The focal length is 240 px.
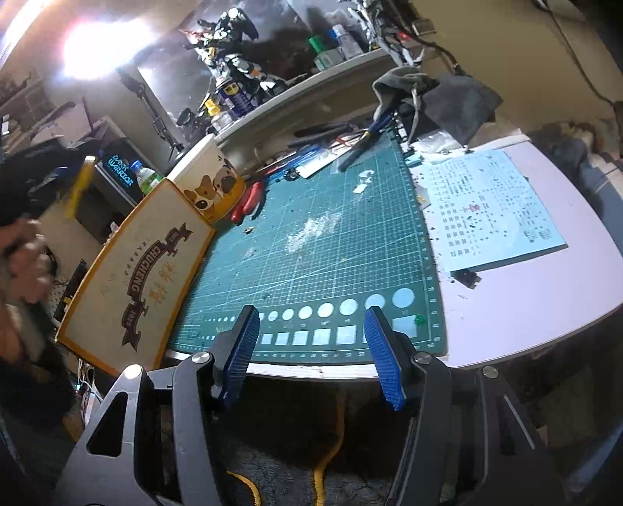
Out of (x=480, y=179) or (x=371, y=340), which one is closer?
(x=371, y=340)

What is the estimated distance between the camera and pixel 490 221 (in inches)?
6.45

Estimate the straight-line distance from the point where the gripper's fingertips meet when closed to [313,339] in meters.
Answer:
0.069

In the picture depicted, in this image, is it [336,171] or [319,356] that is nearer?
[319,356]

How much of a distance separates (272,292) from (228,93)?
422 mm

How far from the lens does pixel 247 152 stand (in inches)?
23.60

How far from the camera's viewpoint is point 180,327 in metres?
0.307

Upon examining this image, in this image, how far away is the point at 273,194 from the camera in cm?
43.0

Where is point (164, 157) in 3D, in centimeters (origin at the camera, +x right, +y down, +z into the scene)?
(-50.4, -32.1, 67.7)

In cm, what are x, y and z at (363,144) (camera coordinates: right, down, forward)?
(9.2, -18.0, 37.3)

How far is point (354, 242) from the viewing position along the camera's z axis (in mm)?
239

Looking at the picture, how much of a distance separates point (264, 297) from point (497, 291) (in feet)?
0.722

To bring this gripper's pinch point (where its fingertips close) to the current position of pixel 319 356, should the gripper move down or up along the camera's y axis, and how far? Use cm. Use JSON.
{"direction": "down", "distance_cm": 4.6}

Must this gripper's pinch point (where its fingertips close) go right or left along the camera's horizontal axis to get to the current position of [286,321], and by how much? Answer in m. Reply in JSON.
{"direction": "left", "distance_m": 0.023}

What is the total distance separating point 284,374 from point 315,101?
550 mm

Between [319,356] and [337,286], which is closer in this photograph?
[319,356]

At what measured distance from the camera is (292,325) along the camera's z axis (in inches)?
8.23

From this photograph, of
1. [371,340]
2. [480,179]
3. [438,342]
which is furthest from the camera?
[480,179]

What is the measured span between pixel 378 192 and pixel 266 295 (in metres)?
0.175

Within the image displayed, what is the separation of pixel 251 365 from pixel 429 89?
0.400 meters

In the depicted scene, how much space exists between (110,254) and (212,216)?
0.260m

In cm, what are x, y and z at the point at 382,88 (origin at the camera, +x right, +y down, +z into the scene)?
(10.2, -22.9, 27.1)

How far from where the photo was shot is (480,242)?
0.158 m

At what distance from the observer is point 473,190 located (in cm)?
19.4

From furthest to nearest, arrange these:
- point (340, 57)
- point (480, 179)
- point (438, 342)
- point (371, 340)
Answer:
point (340, 57), point (480, 179), point (438, 342), point (371, 340)

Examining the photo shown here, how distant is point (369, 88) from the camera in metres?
0.439

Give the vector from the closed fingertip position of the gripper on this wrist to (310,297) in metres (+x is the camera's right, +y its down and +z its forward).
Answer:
(0.000, 0.007, 0.092)
